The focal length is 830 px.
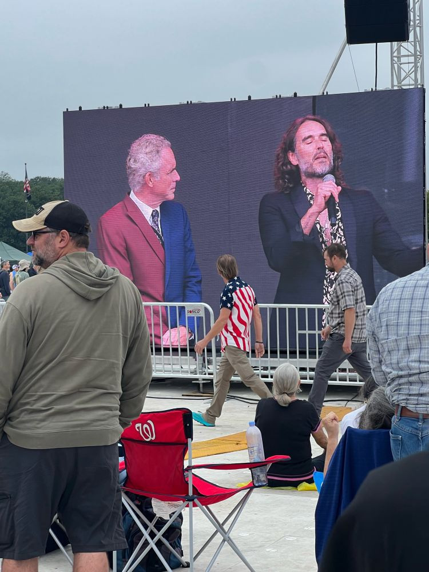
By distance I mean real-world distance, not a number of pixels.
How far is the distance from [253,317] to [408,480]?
9090 millimetres

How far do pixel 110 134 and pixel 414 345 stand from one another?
9087 millimetres

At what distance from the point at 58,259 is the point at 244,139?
8307 millimetres

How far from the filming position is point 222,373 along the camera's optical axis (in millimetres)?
9086

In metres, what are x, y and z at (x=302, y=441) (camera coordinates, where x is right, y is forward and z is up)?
(0.66, 6.19, -1.16)

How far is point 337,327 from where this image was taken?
8.45 m

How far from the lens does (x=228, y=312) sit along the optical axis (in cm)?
902

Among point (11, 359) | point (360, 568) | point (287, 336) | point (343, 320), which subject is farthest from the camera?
point (287, 336)

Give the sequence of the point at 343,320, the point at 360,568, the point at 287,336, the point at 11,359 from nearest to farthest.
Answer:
the point at 360,568 → the point at 11,359 → the point at 343,320 → the point at 287,336

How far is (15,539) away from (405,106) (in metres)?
8.92

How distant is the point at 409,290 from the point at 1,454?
1.96 metres

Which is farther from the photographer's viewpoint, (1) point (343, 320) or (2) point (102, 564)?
(1) point (343, 320)

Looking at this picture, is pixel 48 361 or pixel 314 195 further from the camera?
pixel 314 195

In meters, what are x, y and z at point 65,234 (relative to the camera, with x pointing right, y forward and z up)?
(-0.64, 3.53, 0.22)

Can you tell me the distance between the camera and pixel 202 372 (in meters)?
11.5

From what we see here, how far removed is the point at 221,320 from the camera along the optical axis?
8.98 meters

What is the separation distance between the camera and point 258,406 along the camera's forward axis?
21.4 ft

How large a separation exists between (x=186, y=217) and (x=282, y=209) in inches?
56.3

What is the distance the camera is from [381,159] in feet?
35.7

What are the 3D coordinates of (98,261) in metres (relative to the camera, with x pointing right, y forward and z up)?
(-0.50, 3.56, 0.10)

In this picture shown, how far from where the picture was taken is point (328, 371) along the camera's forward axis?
8555 millimetres

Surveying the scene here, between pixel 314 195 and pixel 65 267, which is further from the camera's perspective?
pixel 314 195

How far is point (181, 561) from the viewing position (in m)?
4.79
